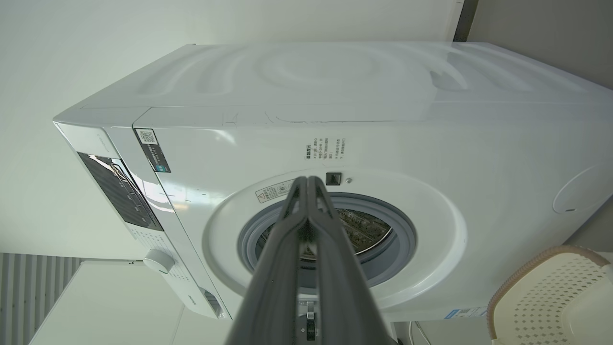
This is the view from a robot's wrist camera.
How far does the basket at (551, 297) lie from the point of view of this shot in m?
Looks like 0.428 m.
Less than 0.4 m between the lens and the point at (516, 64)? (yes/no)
no
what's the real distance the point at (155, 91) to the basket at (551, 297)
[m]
0.800 m or so.
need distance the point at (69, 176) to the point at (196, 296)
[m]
About 0.974 m.
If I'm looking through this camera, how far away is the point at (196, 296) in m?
Depth: 0.568 m.
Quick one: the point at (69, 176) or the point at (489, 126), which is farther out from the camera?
The point at (69, 176) is deeper.
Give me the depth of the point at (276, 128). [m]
Approximately 0.276 m.
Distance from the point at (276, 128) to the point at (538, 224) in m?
It comes to 0.475 m.
